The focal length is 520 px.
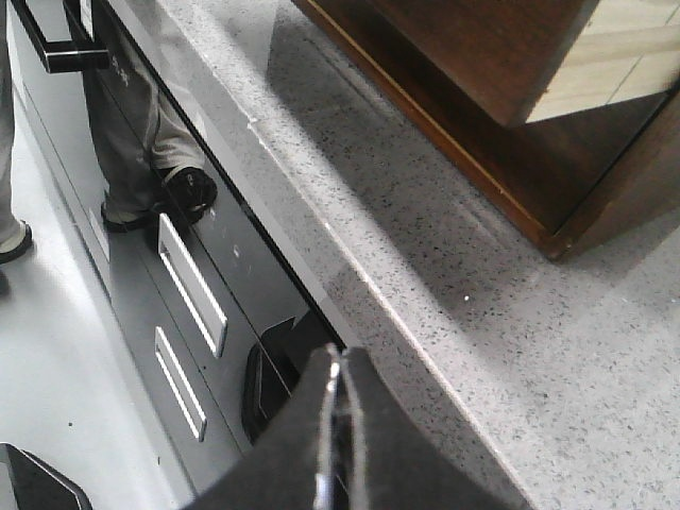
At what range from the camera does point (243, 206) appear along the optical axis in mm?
409

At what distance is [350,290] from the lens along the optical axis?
28.6 cm

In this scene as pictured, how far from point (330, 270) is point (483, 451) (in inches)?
4.82

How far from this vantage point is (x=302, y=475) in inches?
2.66

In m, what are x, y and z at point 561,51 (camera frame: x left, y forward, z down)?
(-0.071, 0.171, -0.063)

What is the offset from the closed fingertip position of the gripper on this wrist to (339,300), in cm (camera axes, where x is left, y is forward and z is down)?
(0.3, 17.8, 0.0)

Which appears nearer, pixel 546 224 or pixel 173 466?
pixel 546 224

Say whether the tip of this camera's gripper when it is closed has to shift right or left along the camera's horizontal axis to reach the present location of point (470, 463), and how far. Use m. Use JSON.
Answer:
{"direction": "right", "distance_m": 0.055}

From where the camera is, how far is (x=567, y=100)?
19.9 cm

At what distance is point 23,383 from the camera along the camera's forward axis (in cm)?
104.2

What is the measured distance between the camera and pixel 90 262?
1267 mm

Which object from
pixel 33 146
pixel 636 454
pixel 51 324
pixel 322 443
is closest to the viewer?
pixel 322 443

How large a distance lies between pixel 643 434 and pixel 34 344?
1.167 meters

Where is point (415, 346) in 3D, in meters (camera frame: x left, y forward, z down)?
(-0.035, 0.253, 0.050)

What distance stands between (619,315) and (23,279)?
1.259 meters

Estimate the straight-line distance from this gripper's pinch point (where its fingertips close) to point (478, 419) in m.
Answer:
0.141

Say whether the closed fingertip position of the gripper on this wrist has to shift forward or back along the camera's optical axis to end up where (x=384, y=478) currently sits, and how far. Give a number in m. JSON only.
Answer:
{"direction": "back", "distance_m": 0.050}

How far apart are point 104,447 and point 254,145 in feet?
2.925

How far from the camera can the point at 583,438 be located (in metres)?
0.243

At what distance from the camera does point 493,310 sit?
0.284 metres

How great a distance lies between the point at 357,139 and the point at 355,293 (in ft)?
0.403

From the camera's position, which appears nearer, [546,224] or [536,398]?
[536,398]

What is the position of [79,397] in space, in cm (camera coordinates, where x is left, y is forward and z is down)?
(52.9, 104.9, 30.8)

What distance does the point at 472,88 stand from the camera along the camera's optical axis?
0.653ft

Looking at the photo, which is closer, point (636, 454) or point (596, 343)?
point (636, 454)

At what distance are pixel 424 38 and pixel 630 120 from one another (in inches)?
4.85

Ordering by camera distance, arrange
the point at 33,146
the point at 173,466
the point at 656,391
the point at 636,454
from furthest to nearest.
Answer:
the point at 33,146 > the point at 173,466 > the point at 656,391 > the point at 636,454
